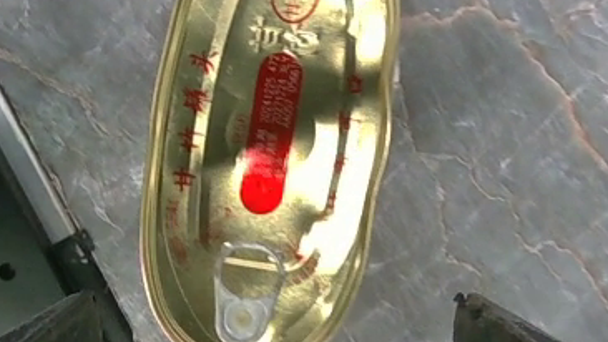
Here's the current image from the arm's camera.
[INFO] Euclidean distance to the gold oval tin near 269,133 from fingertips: 7.0 cm
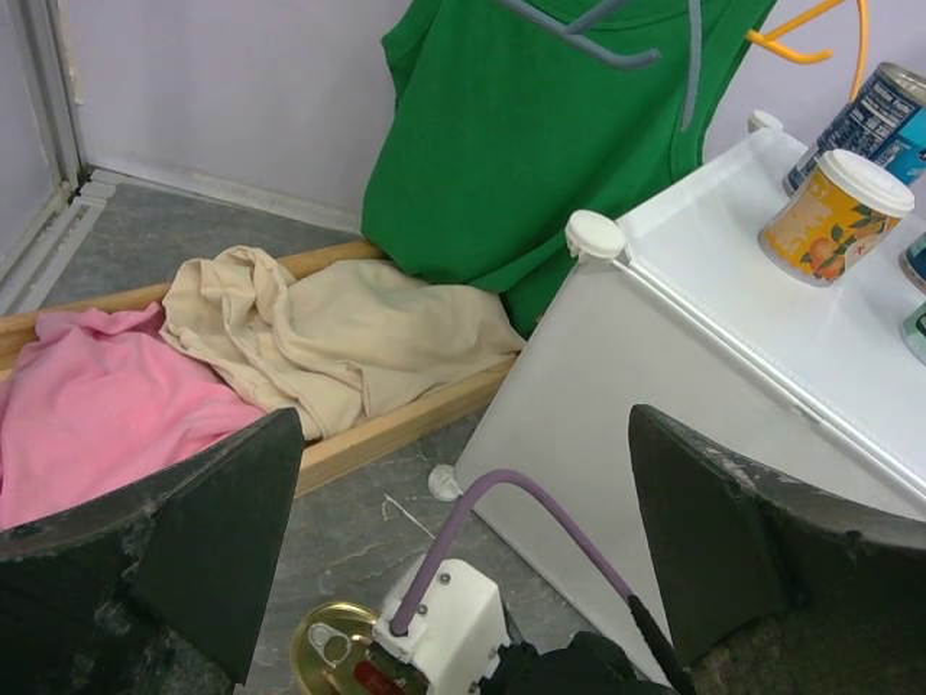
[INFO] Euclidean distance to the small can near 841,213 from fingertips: 34.6 cm
